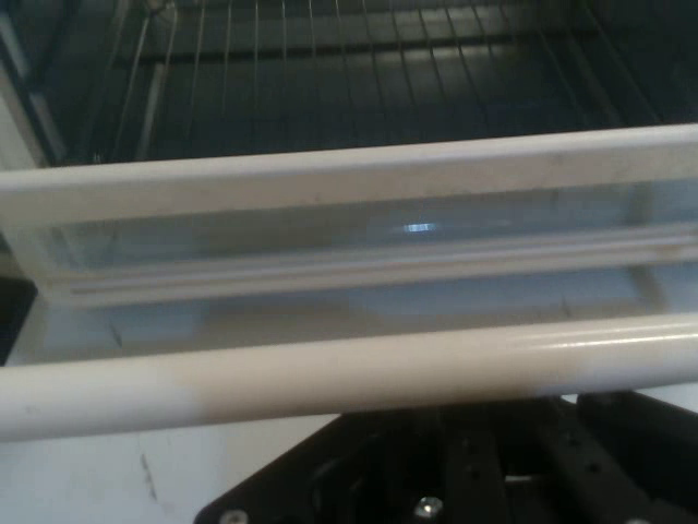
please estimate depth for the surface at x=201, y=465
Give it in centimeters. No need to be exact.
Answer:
36
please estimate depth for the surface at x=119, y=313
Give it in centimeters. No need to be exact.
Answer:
42
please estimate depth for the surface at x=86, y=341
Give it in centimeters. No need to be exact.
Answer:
41
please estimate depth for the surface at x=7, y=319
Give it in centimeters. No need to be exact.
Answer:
41
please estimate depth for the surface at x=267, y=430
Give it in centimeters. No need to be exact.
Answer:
37
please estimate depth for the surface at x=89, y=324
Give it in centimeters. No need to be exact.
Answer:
42
